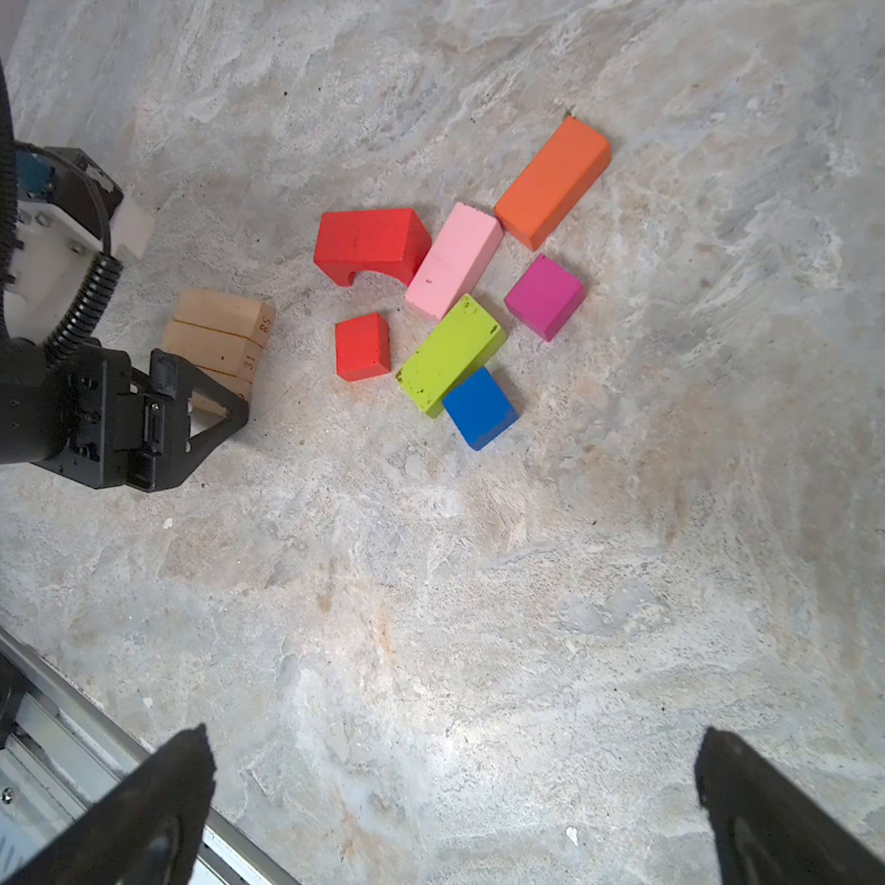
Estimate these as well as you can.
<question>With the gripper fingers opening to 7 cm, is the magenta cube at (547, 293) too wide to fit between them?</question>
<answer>No.</answer>
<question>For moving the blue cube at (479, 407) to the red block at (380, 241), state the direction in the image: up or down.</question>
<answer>Up.</answer>
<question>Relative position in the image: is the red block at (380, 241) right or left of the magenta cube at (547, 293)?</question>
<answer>Left.</answer>
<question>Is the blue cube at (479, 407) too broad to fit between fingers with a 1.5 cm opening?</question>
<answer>Yes.</answer>
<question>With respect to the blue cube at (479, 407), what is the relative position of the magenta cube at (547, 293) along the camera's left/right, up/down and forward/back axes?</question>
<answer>Right: 3.6 cm, then up: 5.6 cm, then back: 0.5 cm.</answer>
